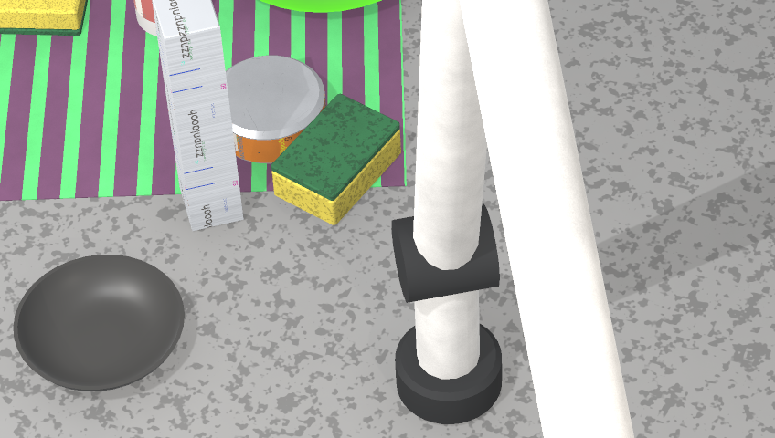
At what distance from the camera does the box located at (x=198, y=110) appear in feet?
5.9 feet.
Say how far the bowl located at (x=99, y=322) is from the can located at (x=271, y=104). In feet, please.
0.7 feet.
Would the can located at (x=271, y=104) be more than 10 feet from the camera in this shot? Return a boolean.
False
